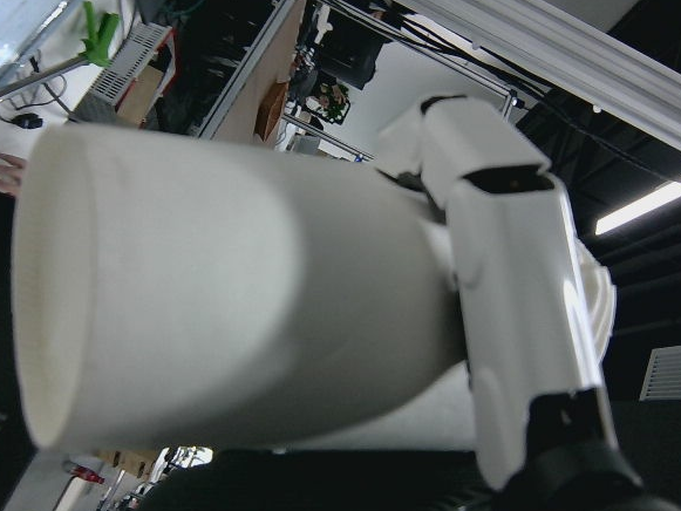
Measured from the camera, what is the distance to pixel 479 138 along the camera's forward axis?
120 millimetres

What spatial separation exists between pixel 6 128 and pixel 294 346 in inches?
40.24

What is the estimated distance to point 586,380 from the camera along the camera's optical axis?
99mm

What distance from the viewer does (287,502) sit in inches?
4.20

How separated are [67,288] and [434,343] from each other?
7.8 cm

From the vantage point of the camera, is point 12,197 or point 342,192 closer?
point 342,192

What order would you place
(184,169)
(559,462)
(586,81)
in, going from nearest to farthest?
(559,462) → (184,169) → (586,81)

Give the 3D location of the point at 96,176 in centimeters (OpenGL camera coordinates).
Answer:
(-4.6, 1.5, -10.4)

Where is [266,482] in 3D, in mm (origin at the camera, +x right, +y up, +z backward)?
(-16, -48, -114)

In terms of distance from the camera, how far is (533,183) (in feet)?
0.38

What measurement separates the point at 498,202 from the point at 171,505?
9.0 centimetres

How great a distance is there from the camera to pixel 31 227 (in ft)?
0.39

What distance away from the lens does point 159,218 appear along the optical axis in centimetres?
10.5

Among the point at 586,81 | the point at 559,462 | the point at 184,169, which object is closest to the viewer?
the point at 559,462

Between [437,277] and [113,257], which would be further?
[437,277]

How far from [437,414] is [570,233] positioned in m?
0.05

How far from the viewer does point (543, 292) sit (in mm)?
104

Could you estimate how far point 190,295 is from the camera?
10.4 centimetres

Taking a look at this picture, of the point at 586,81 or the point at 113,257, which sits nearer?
the point at 113,257

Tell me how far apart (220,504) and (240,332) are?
0.03 meters

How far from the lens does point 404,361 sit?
12.1 cm

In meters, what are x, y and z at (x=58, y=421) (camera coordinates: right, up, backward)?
(-0.057, -0.033, -0.108)
